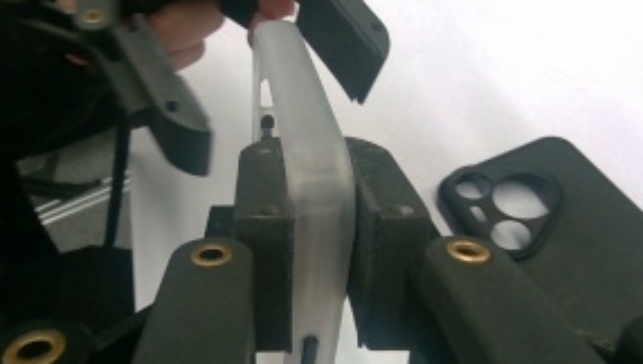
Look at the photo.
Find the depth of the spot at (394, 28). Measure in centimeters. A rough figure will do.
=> Its depth is about 40 cm.
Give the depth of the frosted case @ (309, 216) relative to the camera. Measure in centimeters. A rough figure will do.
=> Looks like 8 cm.
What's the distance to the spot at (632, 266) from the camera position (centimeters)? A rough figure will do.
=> Close to 23 cm.
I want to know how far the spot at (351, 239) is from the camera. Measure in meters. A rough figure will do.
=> It's roughly 0.09 m from the lens.
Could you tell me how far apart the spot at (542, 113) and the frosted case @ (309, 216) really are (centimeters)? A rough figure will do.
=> Roughly 27 cm in a straight line.
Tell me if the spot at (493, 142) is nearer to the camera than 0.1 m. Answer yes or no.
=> no
